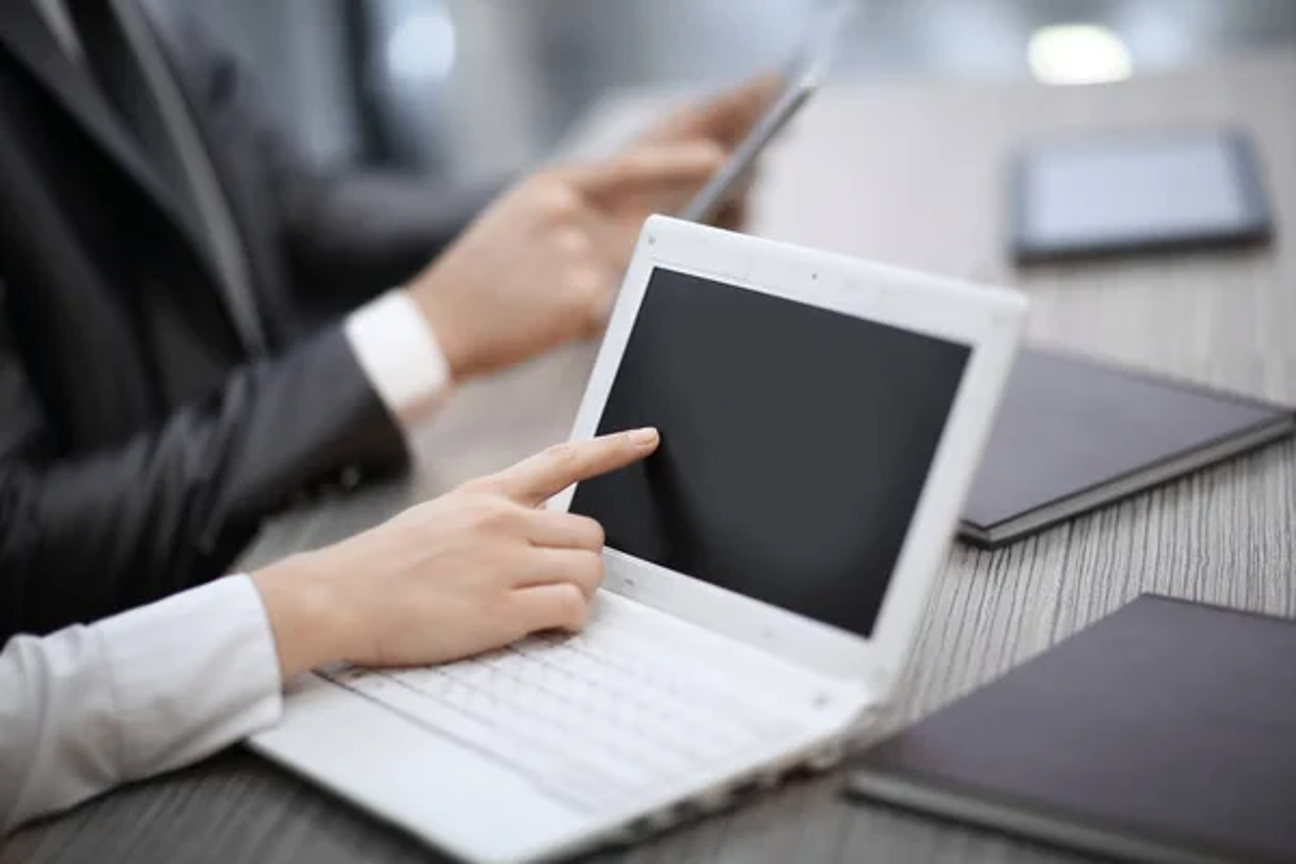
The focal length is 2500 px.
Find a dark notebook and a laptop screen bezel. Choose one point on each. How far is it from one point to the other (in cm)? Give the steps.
Dark notebook: pixel (1100, 441), depth ≈ 126.3 cm
Laptop screen bezel: pixel (942, 480), depth ≈ 103.0 cm
Difference across the image ≈ 10.8 cm
Depth difference = 126.3 − 103.0 = 23.3 cm
Straight-line distance = √(difference across the image² + depth difference²) = √(10.8² + 23.3²) = 25.7 cm
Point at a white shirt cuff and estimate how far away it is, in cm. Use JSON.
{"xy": [191, 675], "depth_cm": 107.3}
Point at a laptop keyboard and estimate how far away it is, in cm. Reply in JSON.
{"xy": [597, 707], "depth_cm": 104.2}
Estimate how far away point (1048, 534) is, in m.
1.193
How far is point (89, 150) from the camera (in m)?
1.480
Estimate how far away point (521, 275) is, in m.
1.456
